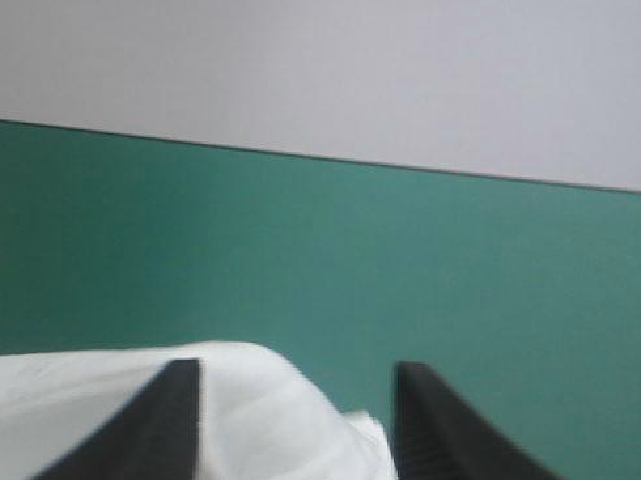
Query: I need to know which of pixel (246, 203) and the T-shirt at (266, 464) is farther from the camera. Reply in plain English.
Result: Looks like pixel (246, 203).
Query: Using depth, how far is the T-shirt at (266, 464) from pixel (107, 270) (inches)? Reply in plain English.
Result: roughly 5.7 in
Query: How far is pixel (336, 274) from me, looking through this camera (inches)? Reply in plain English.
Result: It's 14.9 in away.
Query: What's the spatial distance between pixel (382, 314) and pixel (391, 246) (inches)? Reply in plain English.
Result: ~1.7 in
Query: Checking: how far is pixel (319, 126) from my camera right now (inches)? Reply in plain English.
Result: 16.8 in.
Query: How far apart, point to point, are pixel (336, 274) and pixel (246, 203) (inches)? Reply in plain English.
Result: It comes to 2.8 in.
